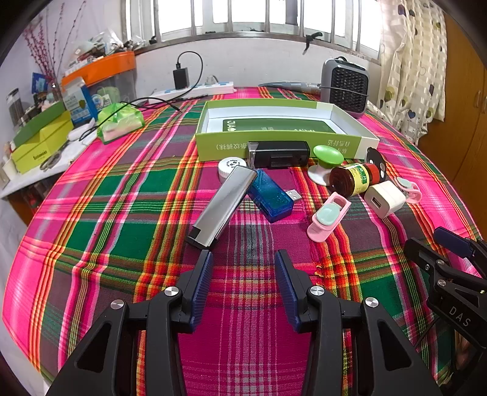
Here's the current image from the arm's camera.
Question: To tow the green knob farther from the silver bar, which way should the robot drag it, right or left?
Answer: right

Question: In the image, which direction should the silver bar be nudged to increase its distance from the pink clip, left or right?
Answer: left

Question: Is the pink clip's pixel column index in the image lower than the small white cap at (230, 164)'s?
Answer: no

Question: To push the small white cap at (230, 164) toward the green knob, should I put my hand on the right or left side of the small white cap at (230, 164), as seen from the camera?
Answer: left

